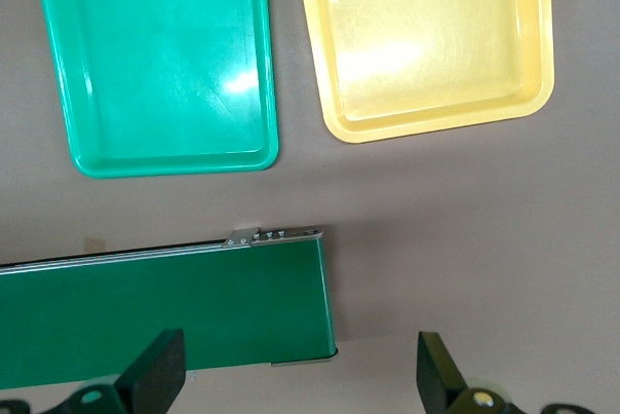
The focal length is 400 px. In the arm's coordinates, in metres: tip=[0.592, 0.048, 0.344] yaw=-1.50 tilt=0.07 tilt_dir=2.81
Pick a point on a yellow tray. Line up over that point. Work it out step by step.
Yellow tray: at (432, 40)
Where the gripper would land: (327, 194)
Offset right in the picture ≈ 0.126 m
Offset up in the picture ≈ 0.185 m
Picture right, in the arm's axes = (cos(yaw), sin(yaw)) = (cos(-1.50), sin(-1.50)) = (0.071, -0.997)
Picture up, in the arm's axes = (-sin(yaw), cos(yaw)) = (0.997, 0.071)
Move = offset right * picture right + offset up * picture up = 0.126 * (0.071, -0.997) + 0.185 * (0.997, 0.071) = (0.193, -0.112) m
Goal = tip + move = (0.592, 0.048) + (0.193, -0.112) = (0.785, -0.064) m
Distance to move = sqrt(0.193^2 + (-0.112)^2) = 0.223 m
Already lined up (within 0.02 m)? 0.223 >= 0.02, so no
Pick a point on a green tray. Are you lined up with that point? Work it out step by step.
Green tray: at (158, 31)
Where the gripper would land: (327, 194)
Offset right in the picture ≈ -0.198 m
Offset up in the picture ≈ 0.200 m
Picture right, in the arm's axes = (cos(yaw), sin(yaw)) = (cos(-1.50), sin(-1.50)) = (0.071, -0.997)
Picture up, in the arm's axes = (-sin(yaw), cos(yaw)) = (0.997, 0.071)
Move = offset right * picture right + offset up * picture up = -0.198 * (0.071, -0.997) + 0.200 * (0.997, 0.071) = (0.185, 0.212) m
Goal = tip + move = (0.592, 0.048) + (0.185, 0.212) = (0.777, 0.260) m
Distance to move = sqrt(0.185^2 + 0.212^2) = 0.281 m
Lined up (within 0.02 m)? 0.281 >= 0.02, so no
